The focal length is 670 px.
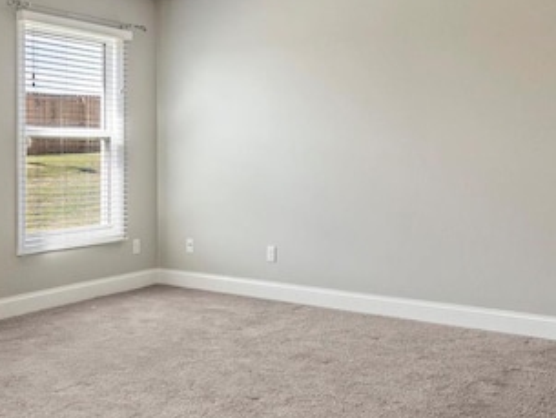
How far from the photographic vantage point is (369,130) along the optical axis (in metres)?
4.76

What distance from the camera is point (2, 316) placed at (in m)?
4.59

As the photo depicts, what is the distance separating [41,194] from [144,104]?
128 centimetres

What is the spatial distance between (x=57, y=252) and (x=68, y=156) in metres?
0.75

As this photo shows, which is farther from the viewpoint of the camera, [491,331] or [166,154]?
[166,154]

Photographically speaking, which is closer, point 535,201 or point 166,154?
point 535,201

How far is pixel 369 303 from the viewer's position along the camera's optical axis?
15.7ft

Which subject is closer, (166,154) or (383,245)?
(383,245)

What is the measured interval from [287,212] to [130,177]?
55.9 inches

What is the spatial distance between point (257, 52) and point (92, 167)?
63.8 inches

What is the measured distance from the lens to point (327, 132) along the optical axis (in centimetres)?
495

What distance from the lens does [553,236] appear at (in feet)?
13.4

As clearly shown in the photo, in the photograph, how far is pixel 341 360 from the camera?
3698mm

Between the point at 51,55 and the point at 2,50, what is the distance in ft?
1.46

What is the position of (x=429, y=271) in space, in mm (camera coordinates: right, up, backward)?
(1025, -418, -4556)

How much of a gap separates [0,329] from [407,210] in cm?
281

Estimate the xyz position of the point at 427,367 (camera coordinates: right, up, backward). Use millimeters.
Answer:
(790, -838, -3568)

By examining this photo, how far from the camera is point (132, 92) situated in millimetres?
5587

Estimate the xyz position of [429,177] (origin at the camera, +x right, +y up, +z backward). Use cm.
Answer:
(102, 21, -453)

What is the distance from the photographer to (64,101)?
16.7 feet

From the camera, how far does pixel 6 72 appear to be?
4.60 meters
